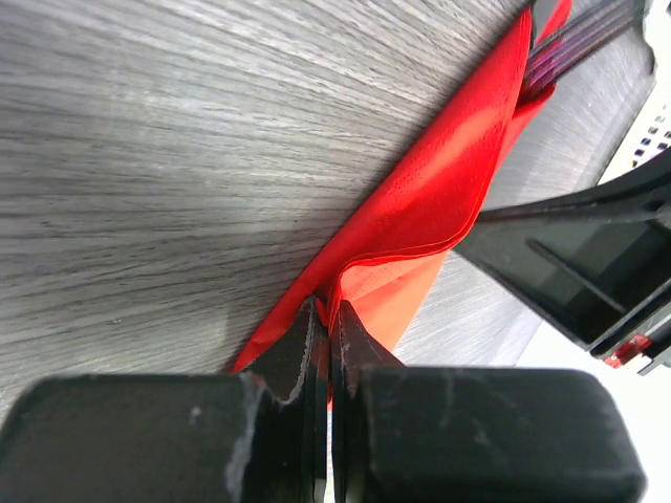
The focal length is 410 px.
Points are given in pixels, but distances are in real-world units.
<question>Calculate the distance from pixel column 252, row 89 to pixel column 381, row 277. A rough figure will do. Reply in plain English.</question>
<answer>Roughly 0.09 m in a straight line.</answer>
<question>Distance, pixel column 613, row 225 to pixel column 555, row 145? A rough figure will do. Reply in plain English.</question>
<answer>Around 0.11 m, point to point.</answer>
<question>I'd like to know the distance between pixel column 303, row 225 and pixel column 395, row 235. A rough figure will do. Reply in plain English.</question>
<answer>I get 0.04 m.</answer>
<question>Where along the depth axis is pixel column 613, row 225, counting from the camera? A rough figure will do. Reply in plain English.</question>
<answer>Looks like 0.17 m.</answer>
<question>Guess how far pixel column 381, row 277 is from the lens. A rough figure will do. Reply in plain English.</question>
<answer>Roughly 0.16 m from the viewpoint.</answer>
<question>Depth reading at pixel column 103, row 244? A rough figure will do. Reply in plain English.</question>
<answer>Around 0.09 m.</answer>
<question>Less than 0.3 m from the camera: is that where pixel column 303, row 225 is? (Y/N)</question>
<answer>Y.</answer>
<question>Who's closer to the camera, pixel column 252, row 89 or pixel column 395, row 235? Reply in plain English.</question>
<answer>Going with pixel column 252, row 89.</answer>
